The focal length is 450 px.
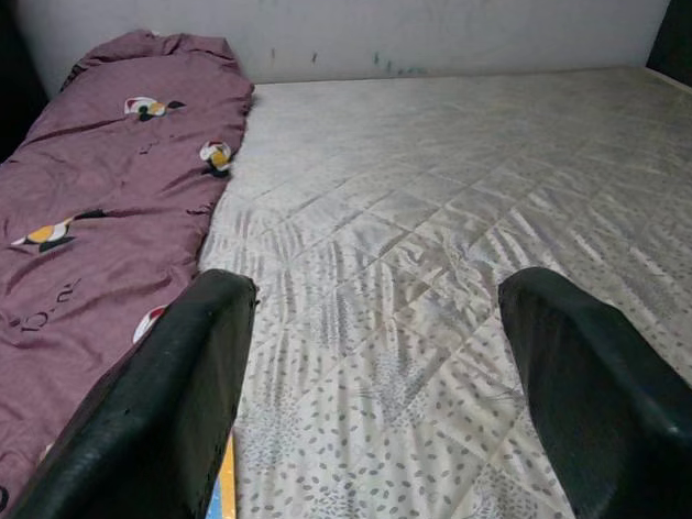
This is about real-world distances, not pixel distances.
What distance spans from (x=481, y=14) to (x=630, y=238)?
870 mm

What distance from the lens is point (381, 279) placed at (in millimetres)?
654

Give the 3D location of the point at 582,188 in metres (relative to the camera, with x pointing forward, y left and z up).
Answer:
(0.838, -0.443, 0.133)

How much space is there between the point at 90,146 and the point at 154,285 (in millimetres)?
516

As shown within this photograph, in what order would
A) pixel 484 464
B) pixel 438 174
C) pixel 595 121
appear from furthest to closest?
pixel 595 121
pixel 438 174
pixel 484 464

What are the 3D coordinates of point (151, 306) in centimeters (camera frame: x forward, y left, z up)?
(58.9, 25.6, -6.2)

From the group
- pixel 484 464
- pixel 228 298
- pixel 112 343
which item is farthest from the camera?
pixel 112 343

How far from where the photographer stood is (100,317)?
572mm

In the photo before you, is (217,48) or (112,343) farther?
(217,48)

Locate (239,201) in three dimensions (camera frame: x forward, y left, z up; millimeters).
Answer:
(827, 196, 106)

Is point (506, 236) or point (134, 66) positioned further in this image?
point (134, 66)

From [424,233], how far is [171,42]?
94.2 centimetres

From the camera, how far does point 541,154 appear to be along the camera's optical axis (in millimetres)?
948

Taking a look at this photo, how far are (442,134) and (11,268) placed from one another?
2.818 feet

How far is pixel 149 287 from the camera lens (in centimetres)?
60.8

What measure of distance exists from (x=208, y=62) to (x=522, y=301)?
1.27m

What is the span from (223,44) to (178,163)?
0.54 metres

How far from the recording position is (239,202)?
0.82 m

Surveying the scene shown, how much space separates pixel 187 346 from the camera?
0.07 metres

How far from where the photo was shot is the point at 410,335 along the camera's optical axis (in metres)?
0.57

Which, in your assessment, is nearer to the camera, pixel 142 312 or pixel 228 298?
pixel 228 298

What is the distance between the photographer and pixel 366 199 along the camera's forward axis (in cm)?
81.9

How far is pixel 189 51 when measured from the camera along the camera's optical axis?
47.55 inches
